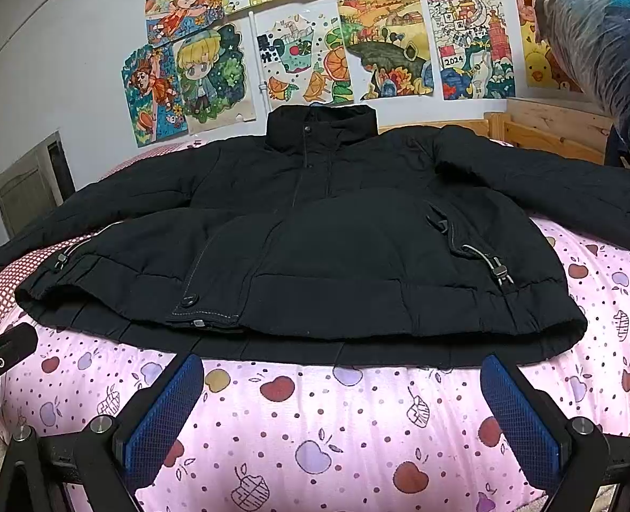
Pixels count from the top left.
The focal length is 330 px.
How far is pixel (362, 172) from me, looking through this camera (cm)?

~56.9 centimetres

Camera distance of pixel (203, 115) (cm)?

~102.2 centimetres

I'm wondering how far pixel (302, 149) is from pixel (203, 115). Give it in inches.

~21.6 inches

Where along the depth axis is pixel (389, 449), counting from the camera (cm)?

~15.0 centimetres

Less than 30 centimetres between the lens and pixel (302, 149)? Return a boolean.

false

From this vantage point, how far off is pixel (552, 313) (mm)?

~163 millimetres

